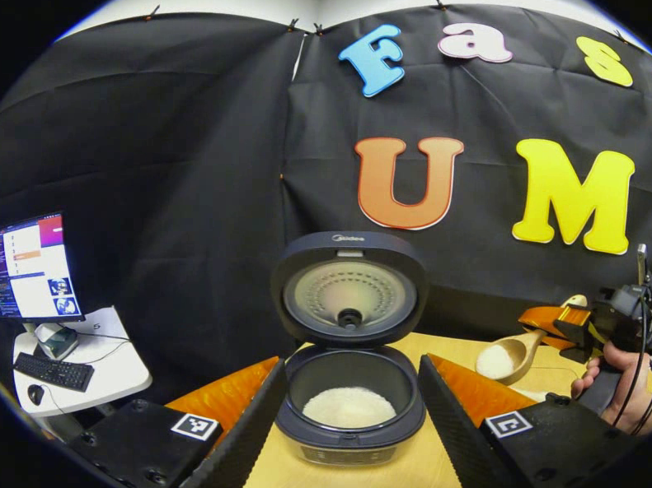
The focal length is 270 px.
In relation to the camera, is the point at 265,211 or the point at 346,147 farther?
the point at 265,211

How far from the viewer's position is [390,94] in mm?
660

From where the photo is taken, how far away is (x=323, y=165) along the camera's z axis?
80.1 cm

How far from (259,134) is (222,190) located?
250 mm

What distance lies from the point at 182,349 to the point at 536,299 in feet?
3.62

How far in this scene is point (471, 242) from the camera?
570mm

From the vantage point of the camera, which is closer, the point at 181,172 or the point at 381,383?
the point at 381,383

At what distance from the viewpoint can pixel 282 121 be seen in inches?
33.31

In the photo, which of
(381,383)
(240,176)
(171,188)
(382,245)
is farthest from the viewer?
(240,176)

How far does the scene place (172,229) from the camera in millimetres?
709

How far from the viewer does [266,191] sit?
0.86 m

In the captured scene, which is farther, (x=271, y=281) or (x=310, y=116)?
(x=310, y=116)

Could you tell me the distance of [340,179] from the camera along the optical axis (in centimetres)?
77.9

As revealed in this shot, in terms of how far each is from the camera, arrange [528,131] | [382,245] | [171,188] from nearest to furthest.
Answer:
[382,245]
[528,131]
[171,188]

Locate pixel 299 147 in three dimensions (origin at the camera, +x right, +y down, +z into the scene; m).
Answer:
(-0.097, -0.373, 0.837)

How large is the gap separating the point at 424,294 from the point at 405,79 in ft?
2.34

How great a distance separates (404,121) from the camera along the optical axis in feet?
2.14

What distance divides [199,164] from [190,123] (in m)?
0.16

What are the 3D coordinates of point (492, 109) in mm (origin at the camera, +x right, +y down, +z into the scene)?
(402, -397, 475)

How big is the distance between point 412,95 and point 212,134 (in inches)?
24.63

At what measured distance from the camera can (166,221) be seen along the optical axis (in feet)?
2.28

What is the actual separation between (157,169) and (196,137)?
163mm

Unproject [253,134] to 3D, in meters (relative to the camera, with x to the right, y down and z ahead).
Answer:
(-0.255, -0.421, 0.796)
